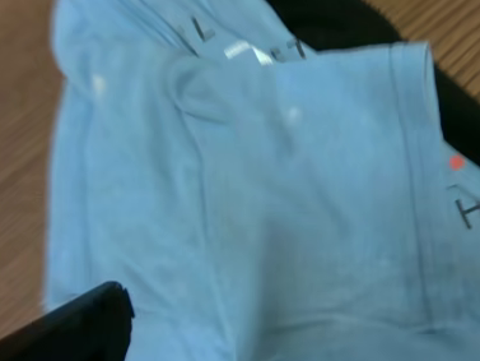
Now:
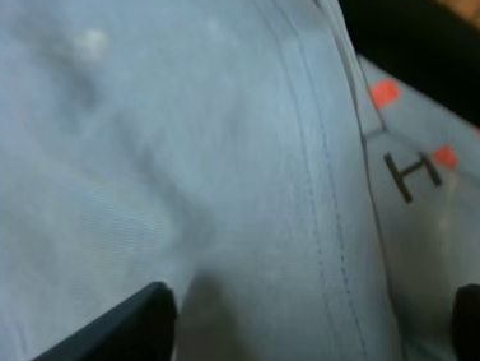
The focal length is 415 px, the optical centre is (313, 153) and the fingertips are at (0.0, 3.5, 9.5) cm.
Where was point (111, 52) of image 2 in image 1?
[303, 122]
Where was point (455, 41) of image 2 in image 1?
out of view
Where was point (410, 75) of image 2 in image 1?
[472, 155]
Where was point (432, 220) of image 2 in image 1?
out of view
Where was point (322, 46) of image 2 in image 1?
[430, 137]
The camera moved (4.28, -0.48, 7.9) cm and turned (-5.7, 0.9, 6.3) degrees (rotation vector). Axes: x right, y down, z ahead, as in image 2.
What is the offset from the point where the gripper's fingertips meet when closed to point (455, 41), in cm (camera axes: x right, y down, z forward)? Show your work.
In image 1: out of view, so can't triangulate
Depth ≈ 13.2 cm
Right of the camera = (x - centre x) × depth / focal length = (455 - 313) × 13.2 / 415 = 4.5 cm
Down from the camera = (y - centre y) × depth / focal length = (41 - 153) × 13.2 / 415 = -3.6 cm
Offset = (right, down, depth) - fingertips = (4.5, -3.6, 13.2) - (0.0, 3.5, 9.5) = (4.5, -7.1, 3.7) cm
Would closing now pinch that exact spot? no
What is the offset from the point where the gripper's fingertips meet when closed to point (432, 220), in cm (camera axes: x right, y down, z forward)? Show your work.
In image 1: out of view, so can't triangulate
Depth ≈ 12.0 cm
Right of the camera = (x - centre x) × depth / focal length = (432 - 313) × 12.0 / 415 = 3.4 cm
Down from the camera = (y - centre y) × depth / focal length = (220 - 153) × 12.0 / 415 = 1.9 cm
Offset = (right, down, depth) - fingertips = (3.4, 1.9, 12.0) - (0.0, 3.5, 9.5) = (3.4, -1.6, 2.5) cm
Would closing now pinch that exact spot? no
